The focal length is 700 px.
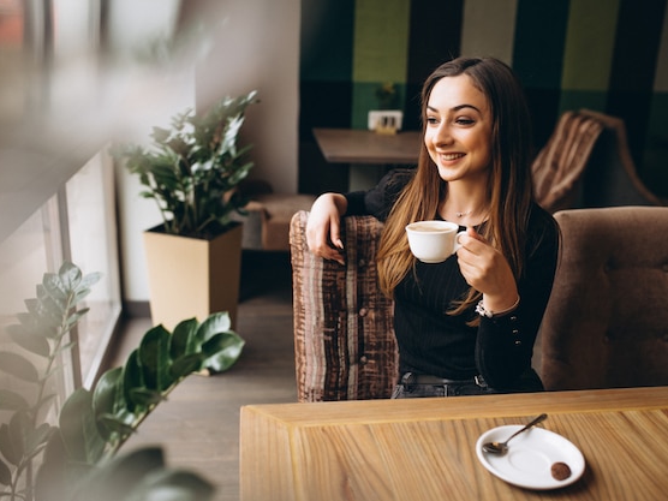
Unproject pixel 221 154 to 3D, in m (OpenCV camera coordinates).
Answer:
(-0.43, -0.37, 2.65)

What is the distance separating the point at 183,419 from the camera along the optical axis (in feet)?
8.26

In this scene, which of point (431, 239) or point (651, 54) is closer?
point (431, 239)

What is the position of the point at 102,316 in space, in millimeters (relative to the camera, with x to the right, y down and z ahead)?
(-999, 285, 3014)

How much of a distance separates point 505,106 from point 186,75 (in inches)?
79.9

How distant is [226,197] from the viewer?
3580mm

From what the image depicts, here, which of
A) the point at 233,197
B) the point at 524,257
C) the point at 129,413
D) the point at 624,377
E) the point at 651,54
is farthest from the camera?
the point at 651,54

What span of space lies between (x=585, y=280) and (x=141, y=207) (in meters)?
2.19

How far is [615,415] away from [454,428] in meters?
0.29

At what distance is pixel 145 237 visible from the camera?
275 centimetres

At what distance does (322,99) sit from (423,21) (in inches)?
30.8

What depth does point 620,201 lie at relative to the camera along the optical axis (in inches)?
141

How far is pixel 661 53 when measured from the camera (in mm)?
4420

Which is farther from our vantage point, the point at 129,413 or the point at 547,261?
the point at 547,261

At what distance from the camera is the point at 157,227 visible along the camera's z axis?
2832 millimetres

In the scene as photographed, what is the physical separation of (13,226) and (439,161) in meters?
0.92

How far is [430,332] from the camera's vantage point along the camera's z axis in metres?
1.54

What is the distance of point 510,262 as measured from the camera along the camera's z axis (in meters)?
1.43

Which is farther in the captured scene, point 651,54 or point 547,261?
point 651,54

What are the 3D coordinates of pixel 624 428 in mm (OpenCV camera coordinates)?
(483, 296, 1152)

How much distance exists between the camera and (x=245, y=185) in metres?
4.15

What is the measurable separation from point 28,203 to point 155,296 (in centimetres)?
123

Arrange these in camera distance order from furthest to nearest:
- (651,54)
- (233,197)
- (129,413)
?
(651,54), (233,197), (129,413)
